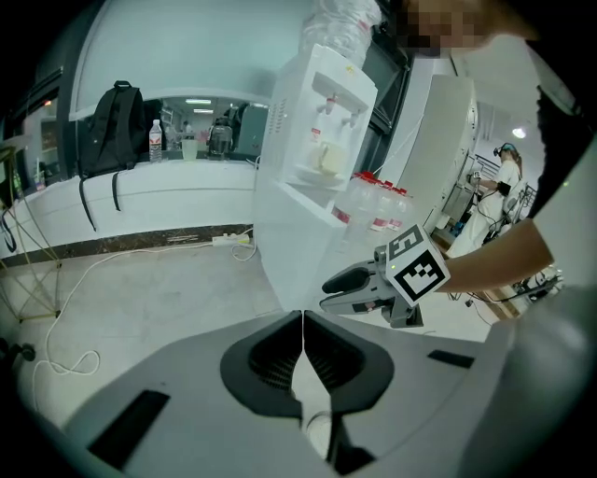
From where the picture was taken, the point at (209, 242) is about 26.1 inches away.
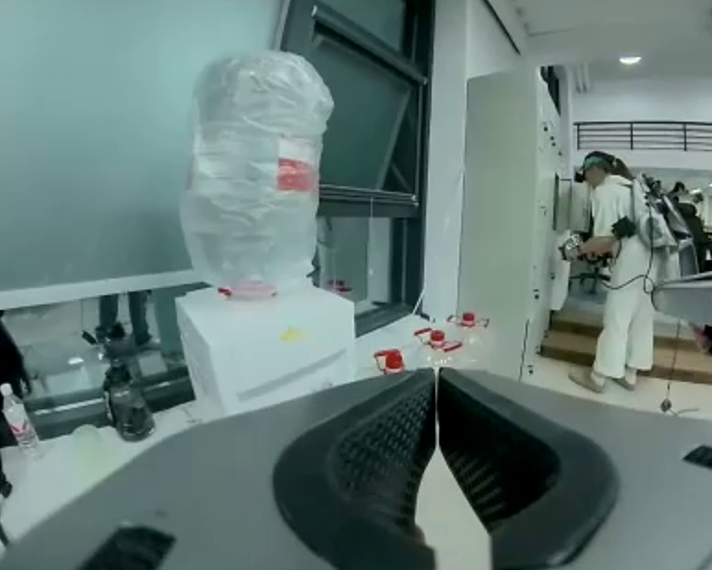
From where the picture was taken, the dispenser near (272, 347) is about 19.8 inches away.
